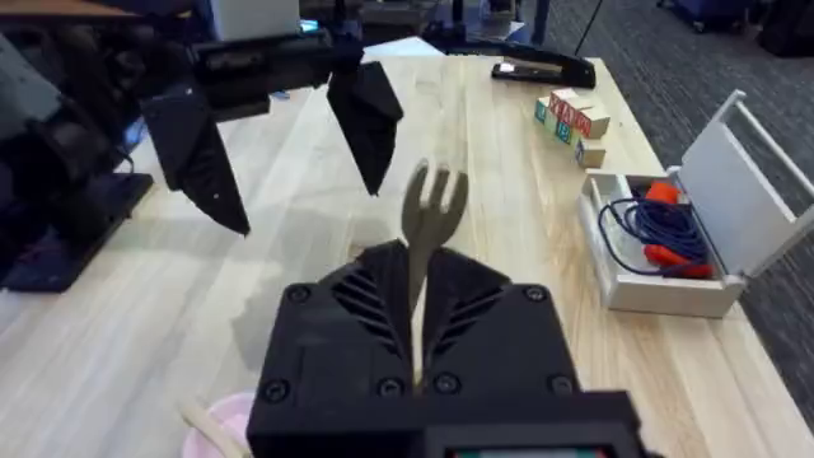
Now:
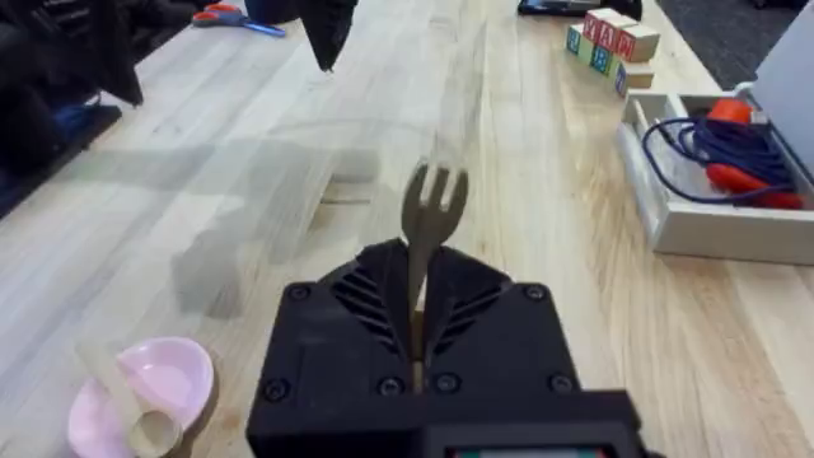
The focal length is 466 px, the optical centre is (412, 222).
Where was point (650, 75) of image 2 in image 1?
[603, 151]
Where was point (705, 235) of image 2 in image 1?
[643, 298]
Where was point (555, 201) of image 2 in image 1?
[532, 265]
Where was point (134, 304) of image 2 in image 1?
[208, 364]
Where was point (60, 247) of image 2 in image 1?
[131, 313]
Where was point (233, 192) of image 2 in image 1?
[270, 258]
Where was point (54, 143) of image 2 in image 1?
[104, 216]
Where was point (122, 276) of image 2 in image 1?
[192, 339]
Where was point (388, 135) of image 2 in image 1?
[393, 203]
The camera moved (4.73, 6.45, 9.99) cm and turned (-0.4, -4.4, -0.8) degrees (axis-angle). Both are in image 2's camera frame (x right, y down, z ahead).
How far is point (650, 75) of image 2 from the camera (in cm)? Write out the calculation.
Same point in image 1: (603, 151)
Lens distortion: small
With the camera's turn undone = (603, 151) rotated by (0.4, 4.4, 0.8) degrees = (648, 148)
Parallax in y = 148 - 75 = 73 px
Pixels from centre = 148 - 222 = -74 px
Depth = (focal length * move down - pixels from centre * move ahead) / parallax = (466 * 6.45 - (-74) * 9.99) / 73 = (3005.7 - (-739.26)) / 73 = 3744.96 / 73 = 51.3 cm
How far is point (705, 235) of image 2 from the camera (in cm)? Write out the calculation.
Same point in image 1: (643, 298)
Lens distortion: small
With the camera's turn undone = (643, 298) rotated by (0.4, 4.4, 0.8) degrees = (688, 301)
Parallax in y = 301 - 235 = 66 px
Pixels from centre = 301 - 222 = 79 px
Depth = (focal length * move down - pixels from centre * move ahead) / parallax = (466 * 6.45 - 79 * 9.99) / 66 = (3005.7 - 789.21) / 66 = 2216.49 / 66 = 33.6 cm
